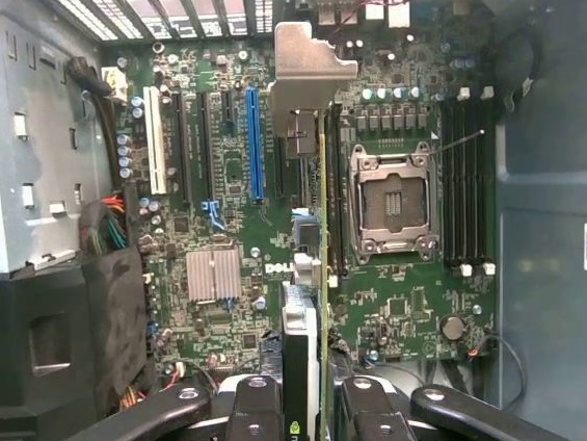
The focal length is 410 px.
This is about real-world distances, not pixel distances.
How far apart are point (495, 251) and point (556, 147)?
0.107m

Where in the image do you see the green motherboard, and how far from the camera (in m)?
(232, 179), 0.346 m

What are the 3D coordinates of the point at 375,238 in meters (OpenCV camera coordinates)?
(0.070, 0.016, 0.353)

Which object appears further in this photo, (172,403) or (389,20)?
(389,20)

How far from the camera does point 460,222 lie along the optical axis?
1.175 feet

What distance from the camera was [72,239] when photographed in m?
0.267

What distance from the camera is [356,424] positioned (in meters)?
0.086

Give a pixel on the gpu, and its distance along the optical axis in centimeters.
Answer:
(303, 356), 12.6 centimeters

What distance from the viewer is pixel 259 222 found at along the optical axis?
351mm

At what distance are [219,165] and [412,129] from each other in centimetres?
16.7

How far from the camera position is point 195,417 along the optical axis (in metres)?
0.091

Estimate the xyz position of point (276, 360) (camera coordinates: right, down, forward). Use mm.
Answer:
(-5, 45, 131)

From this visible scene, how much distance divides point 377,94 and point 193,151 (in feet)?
0.526

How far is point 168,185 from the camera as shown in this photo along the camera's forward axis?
34.2 cm

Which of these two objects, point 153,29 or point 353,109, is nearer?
point 153,29

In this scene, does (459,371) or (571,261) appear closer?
(571,261)

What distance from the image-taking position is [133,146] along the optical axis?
1.110 feet

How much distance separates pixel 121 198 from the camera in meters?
0.320

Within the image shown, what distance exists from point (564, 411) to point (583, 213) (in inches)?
5.43

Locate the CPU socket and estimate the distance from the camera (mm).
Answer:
(394, 206), 354 mm
